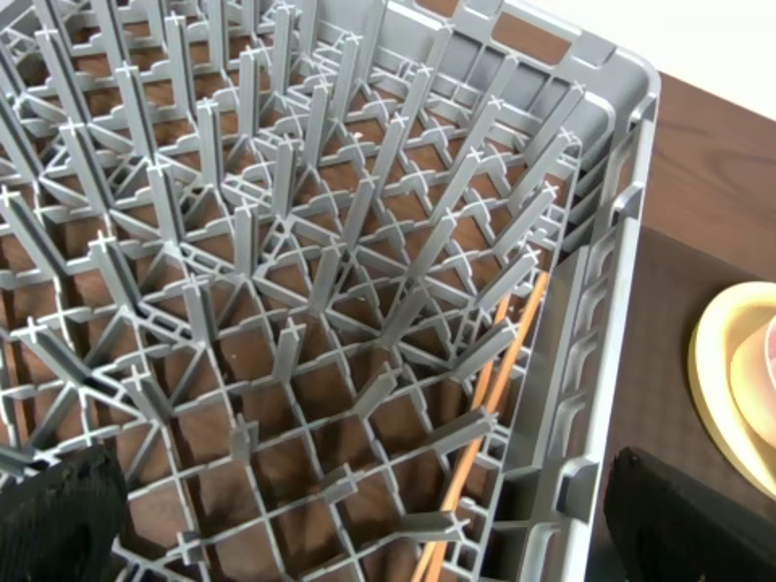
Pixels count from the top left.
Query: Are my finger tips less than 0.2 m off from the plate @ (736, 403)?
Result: no
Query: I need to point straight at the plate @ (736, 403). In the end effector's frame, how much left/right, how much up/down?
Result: 0.275 m right; 0.169 m down
